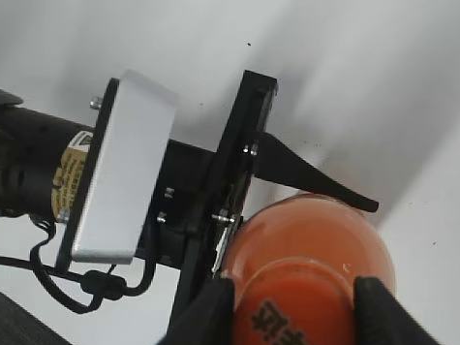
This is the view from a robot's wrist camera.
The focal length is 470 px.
sideways offset of the label at (67, 178) from fingertips - left: 11 cm
forward distance from fingertips along the tool axis to the label at (67, 178) - 13 cm
